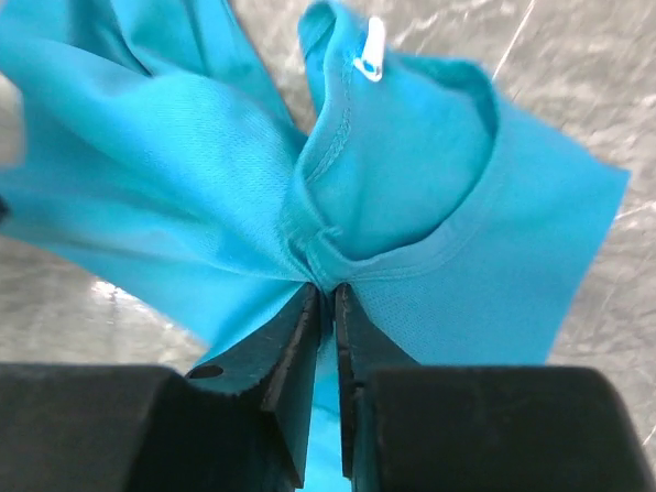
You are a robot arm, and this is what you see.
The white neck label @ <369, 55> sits 7.2 inches from the camera.
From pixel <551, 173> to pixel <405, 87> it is 3.8 inches.
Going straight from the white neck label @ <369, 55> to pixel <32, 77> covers 6.0 inches.
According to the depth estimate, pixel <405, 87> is 8.1 inches from the camera.
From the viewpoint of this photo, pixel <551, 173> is 9.1 inches away.
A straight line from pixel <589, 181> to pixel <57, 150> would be 11.0 inches long.
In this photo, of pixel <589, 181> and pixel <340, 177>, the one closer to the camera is pixel <340, 177>.
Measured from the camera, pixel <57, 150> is 8.3 inches away.
